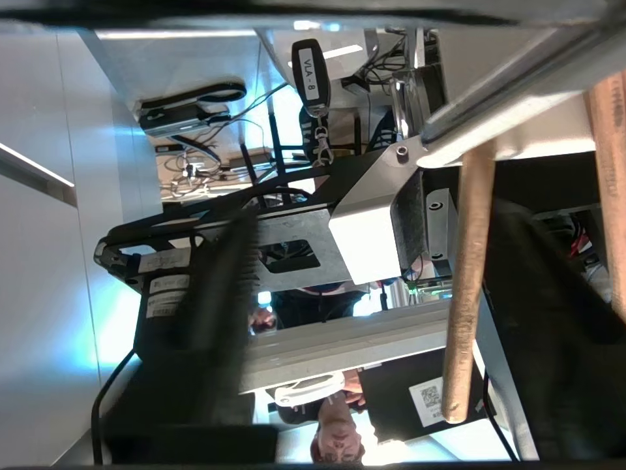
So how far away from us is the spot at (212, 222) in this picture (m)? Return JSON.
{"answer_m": 0.361}

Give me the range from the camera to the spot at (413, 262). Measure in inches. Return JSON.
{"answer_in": 16.0}

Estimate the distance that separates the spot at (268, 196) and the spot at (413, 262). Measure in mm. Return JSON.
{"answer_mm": 154}

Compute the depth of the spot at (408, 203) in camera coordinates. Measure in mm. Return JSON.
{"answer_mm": 337}

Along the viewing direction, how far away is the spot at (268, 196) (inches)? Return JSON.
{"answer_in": 14.1}

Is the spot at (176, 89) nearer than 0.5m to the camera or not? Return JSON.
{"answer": false}

